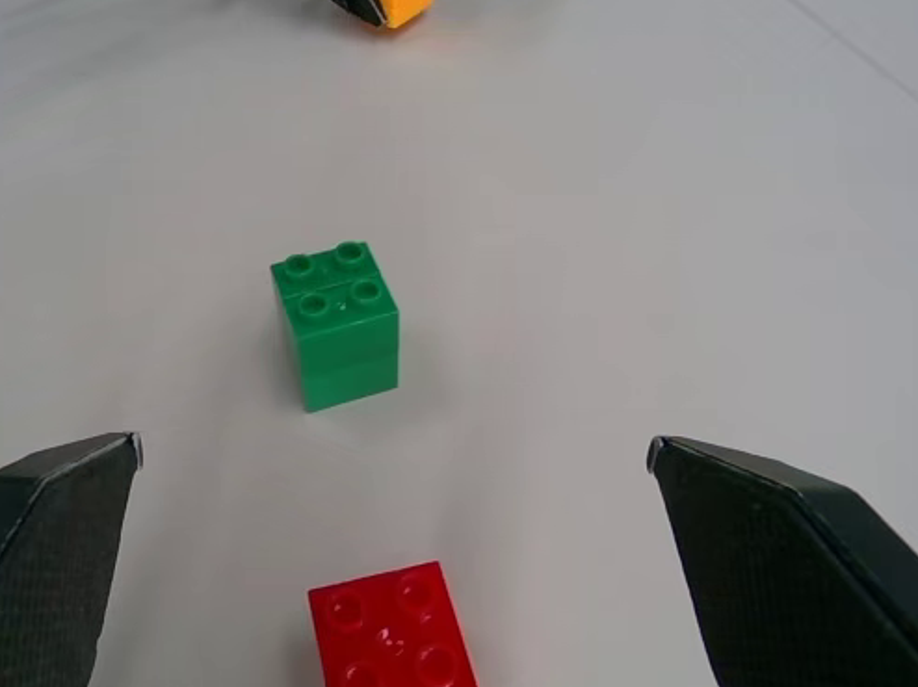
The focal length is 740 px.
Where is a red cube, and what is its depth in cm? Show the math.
Position in the image: (400, 676)
Endpoints: (323, 676), (463, 644)
Span in the image = √((463 − 323)² + (676 − 644)²) = 144 px
Real span ≈ 2.9 cm
Distance = focal length × real span / span in the image = 740 × 2.9 / 144 = 14.9 cm
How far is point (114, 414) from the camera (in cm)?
23.4
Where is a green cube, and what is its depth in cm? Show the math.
Position in the image: (333, 296)
Endpoints: (323, 253), (361, 396)
Span in the image = √((361 − 323)² + (396 − 253)²) = 148 px
Real span ≈ 4.5 cm
Distance = focal length × real span / span in the image = 740 × 4.5 / 148 = 22.5 cm
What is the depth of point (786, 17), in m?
0.348
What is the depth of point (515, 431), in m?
0.220
